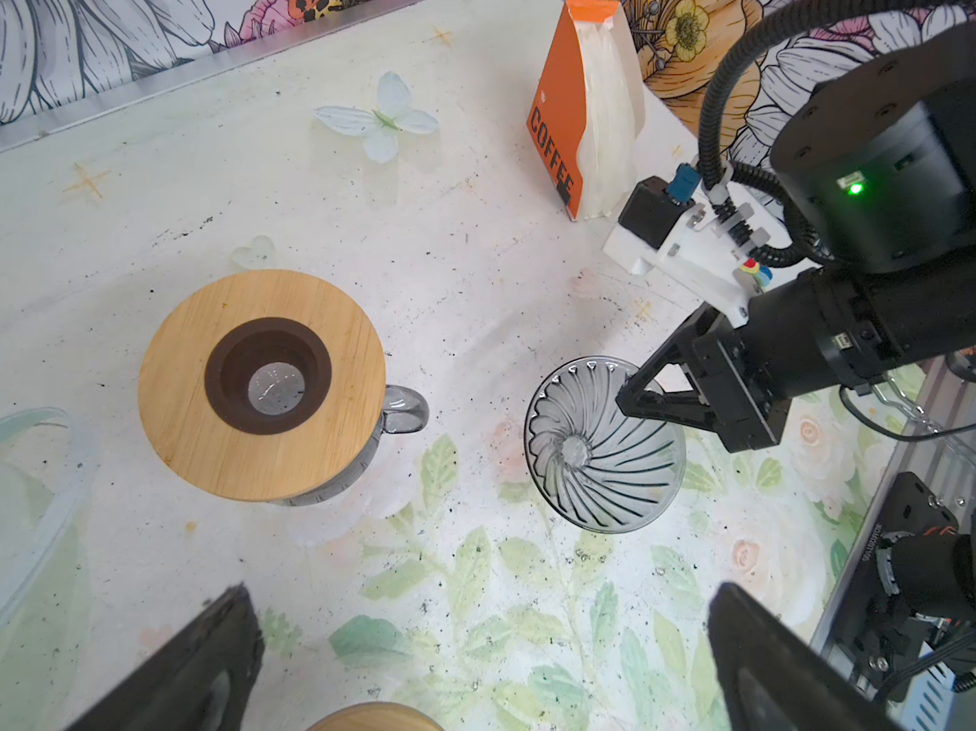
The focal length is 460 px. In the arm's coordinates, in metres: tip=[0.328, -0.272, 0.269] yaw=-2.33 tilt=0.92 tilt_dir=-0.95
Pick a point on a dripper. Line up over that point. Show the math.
Dripper: at (602, 446)
Going straight down, the gripper lands at: (392, 590)
Error right in the image ≈ 0.145 m
Error up in the image ≈ 0.090 m
Image right, in the arm's axes = (cos(yaw), sin(yaw)) = (cos(-2.33), sin(-2.33)) = (-0.688, -0.725)
Image up, in the arm's axes = (-sin(yaw), cos(yaw)) = (0.725, -0.688)
Move = error right * image right + error up * image up = 0.145 * (-0.688, -0.725) + 0.090 * (0.725, -0.688) = (-0.035, -0.167) m
New position = tip + move = (0.328, -0.272) + (-0.035, -0.167) = (0.293, -0.439) m
Distance to move = sqrt((-0.035)^2 + (-0.167)^2) = 0.171 m
Lined up before the move (within 0.02 m)? 0.171 >= 0.02, so no
